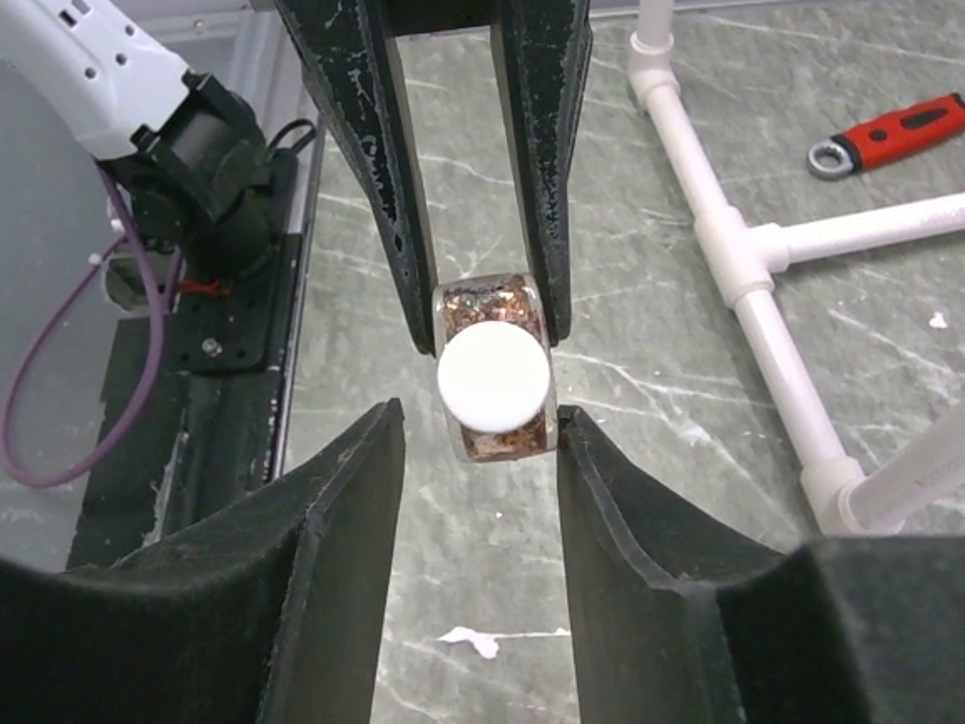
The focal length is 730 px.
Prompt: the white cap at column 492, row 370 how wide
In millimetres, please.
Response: 19

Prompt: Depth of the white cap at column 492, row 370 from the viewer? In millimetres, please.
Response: 125

